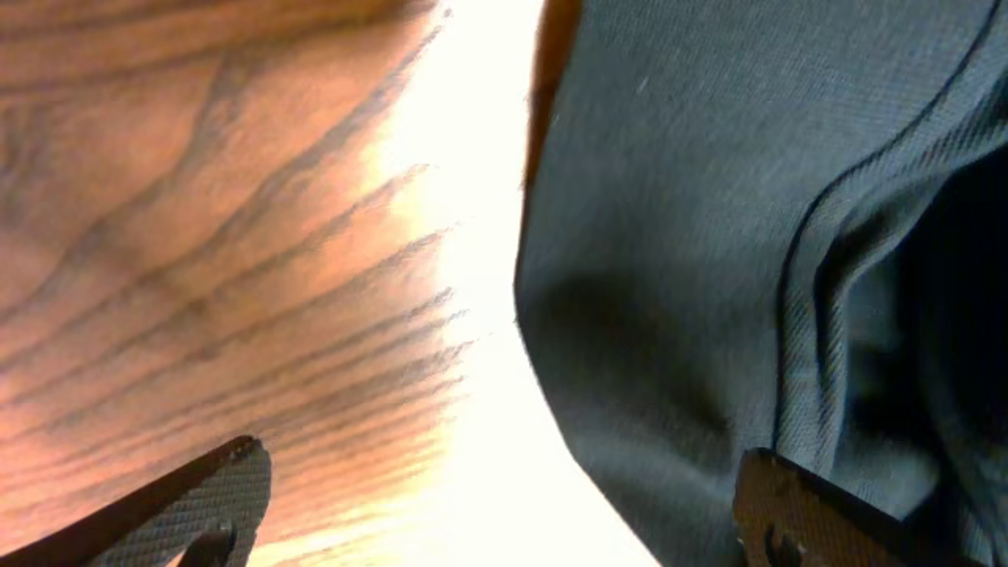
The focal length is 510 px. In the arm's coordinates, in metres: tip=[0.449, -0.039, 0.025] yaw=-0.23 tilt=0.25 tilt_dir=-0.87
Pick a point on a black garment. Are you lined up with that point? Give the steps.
Black garment: pixel (772, 123)
Spot straight below the gripper: (475, 355)
Error right in the image ≈ 0.058 m
Error up in the image ≈ 0.052 m
Image right, in the arm's axes = (cos(yaw), sin(yaw)) = (cos(-0.23), sin(-0.23)) = (0.974, -0.228)
Image up, in the arm's axes = (-sin(yaw), cos(yaw)) = (0.228, 0.974)
Move = error right × image right + error up × image up = 0.058 × (0.974, -0.228) + 0.052 × (0.228, 0.974) = (0.068, 0.037) m
Target = tip + move = (0.449, -0.039) + (0.068, 0.037) = (0.517, -0.002) m
Length of the move = √(0.068² + 0.037²) = 0.077 m
Lined up (within 0.02 m)? 0.077 ≥ 0.02, so no
